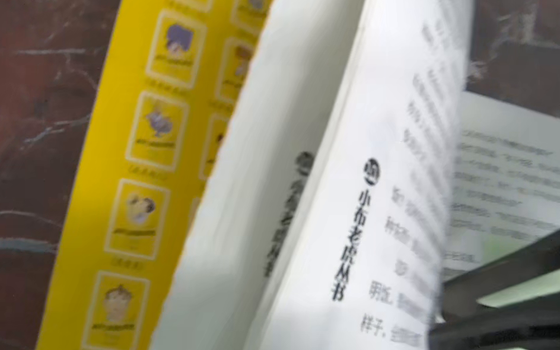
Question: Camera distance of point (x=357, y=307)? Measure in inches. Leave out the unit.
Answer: 3.7

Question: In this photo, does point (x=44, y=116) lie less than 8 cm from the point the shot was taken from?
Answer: No

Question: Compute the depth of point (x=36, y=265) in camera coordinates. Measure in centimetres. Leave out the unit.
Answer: 14.3

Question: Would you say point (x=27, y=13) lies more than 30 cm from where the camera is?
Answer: No

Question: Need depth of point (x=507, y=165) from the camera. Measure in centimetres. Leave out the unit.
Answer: 22.3

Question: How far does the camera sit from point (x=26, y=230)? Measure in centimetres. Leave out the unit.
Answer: 14.5

